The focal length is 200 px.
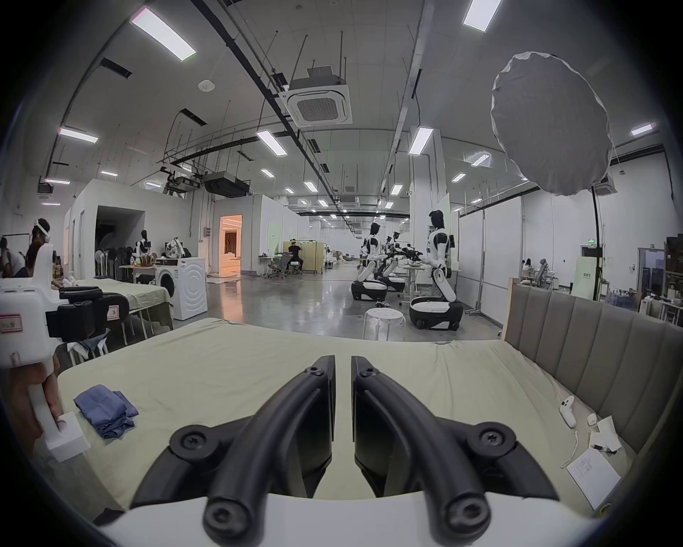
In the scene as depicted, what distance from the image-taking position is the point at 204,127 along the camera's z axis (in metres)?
4.49

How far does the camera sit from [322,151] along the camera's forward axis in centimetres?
719.7

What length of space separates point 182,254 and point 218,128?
5.30 metres

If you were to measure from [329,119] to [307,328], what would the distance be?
3462 millimetres

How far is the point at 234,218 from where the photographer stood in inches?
290.30

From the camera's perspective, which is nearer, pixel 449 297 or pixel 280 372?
pixel 280 372

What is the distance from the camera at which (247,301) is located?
12.462ft

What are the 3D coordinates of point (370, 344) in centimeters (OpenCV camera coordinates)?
(15.5, 37.8, 103.8)

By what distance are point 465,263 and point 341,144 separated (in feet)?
20.29

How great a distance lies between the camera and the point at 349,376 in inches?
28.45

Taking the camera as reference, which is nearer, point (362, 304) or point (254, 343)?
point (254, 343)

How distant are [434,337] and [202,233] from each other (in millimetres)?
8300

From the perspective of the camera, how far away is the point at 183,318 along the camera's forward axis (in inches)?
86.20

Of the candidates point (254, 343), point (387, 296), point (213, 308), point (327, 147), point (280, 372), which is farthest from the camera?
point (327, 147)

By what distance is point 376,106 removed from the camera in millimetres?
4416

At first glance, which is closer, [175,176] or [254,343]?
[254,343]

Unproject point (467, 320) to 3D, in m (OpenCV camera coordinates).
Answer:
(1.999, 0.732, 2.753)

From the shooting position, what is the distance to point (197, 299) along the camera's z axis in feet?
8.13

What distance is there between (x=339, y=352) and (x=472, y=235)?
361.4 centimetres

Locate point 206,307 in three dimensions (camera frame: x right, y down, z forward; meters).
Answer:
(-2.116, 0.519, 2.698)

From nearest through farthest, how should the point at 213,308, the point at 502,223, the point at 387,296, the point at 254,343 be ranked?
the point at 254,343 → the point at 502,223 → the point at 213,308 → the point at 387,296

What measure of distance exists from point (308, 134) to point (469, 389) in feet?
26.34

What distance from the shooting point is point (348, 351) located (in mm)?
954
